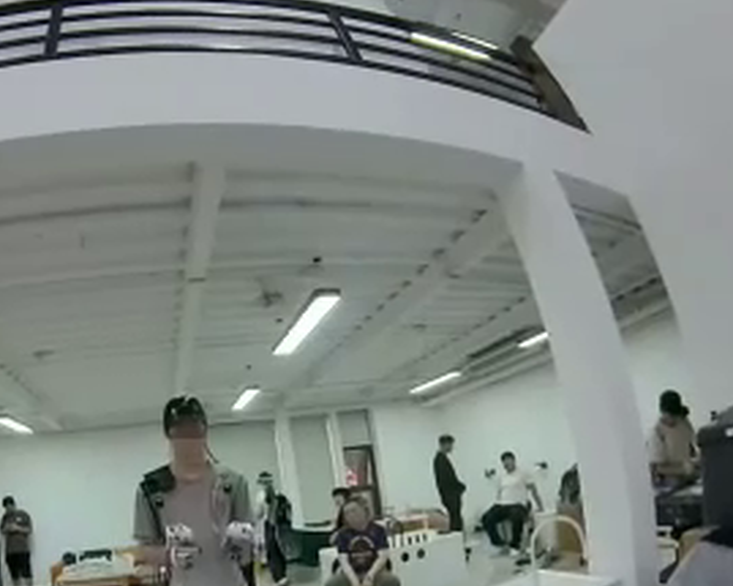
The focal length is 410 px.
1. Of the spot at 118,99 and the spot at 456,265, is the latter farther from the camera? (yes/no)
yes
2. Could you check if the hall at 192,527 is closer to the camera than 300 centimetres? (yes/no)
yes
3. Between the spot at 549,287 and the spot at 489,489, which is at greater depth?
the spot at 489,489
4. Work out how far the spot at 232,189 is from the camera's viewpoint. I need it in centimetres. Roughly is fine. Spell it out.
two hundred fourteen centimetres
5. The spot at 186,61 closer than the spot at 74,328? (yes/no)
yes
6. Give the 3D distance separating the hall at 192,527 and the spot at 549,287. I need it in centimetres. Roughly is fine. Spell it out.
one hundred ninety-three centimetres
